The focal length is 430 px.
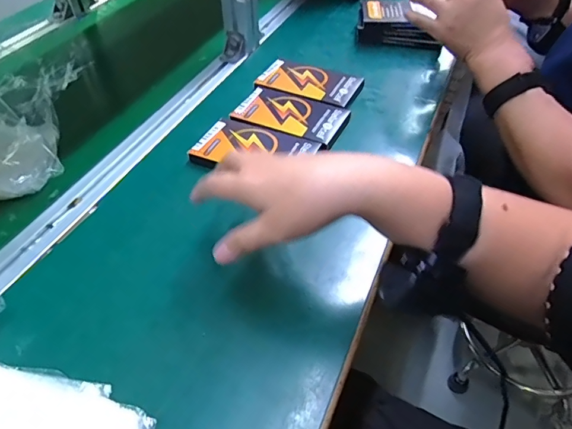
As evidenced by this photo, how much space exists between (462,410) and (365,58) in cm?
85.9

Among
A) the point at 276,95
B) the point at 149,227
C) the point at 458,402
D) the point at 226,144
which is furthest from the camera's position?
the point at 458,402

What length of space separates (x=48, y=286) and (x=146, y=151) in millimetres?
197

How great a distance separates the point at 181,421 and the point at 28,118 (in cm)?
40.7

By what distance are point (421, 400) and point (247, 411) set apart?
87.8 cm

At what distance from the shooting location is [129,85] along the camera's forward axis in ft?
2.953

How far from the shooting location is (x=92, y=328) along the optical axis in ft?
1.181

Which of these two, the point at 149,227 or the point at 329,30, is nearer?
the point at 149,227

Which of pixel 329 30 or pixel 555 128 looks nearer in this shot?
pixel 555 128

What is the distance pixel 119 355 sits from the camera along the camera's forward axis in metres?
0.338

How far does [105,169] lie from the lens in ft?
1.634

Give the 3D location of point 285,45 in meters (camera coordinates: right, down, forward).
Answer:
(-0.001, -0.271, 0.693)

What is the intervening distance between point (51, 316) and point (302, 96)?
0.388 m

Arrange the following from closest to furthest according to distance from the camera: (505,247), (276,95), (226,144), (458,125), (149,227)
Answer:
(505,247) → (149,227) → (226,144) → (276,95) → (458,125)

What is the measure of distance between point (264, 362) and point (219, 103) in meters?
0.386

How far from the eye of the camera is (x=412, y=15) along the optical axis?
556 mm

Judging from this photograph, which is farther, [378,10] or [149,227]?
[378,10]

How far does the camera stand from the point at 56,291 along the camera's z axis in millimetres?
391

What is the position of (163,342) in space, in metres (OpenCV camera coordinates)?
(-0.098, 0.103, 0.346)

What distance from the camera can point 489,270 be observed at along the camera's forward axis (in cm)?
30.7

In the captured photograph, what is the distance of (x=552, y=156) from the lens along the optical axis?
1.478 feet

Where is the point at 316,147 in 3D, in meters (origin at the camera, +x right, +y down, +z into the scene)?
(0.035, -0.078, 0.501)

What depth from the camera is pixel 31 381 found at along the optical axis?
32.0 cm
